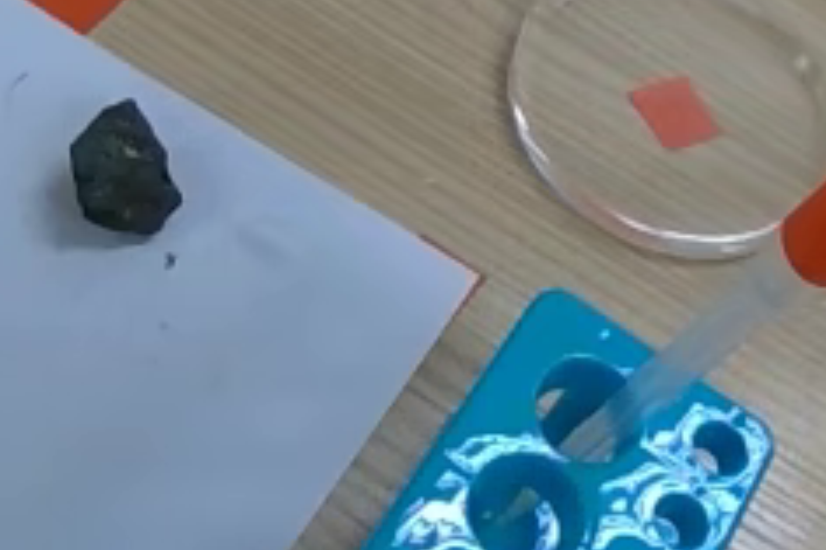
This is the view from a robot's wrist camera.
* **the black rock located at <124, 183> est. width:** 2.1 centimeters
